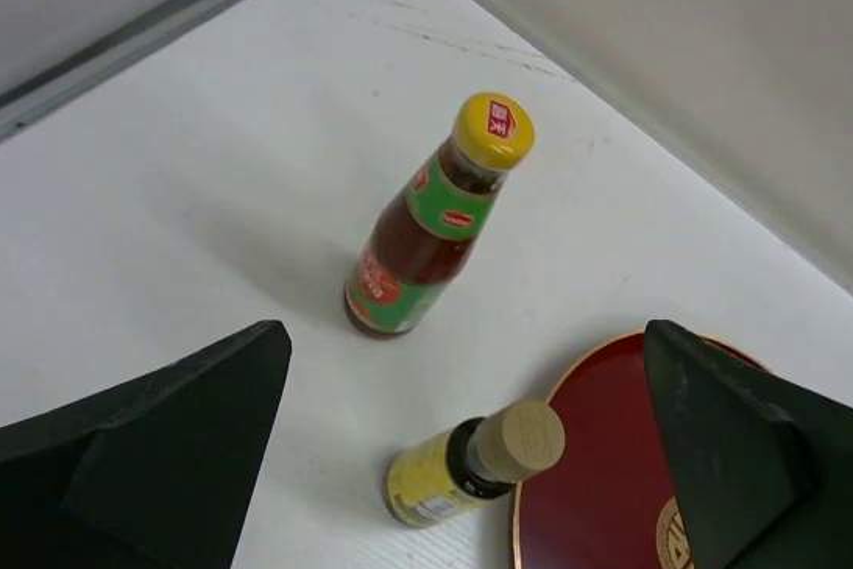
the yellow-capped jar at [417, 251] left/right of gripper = Left.
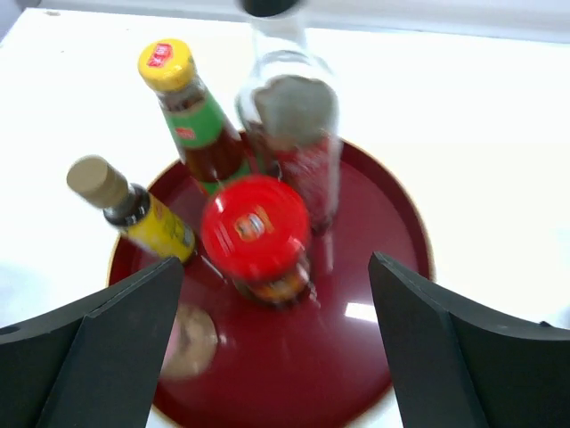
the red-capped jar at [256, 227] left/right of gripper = Left.
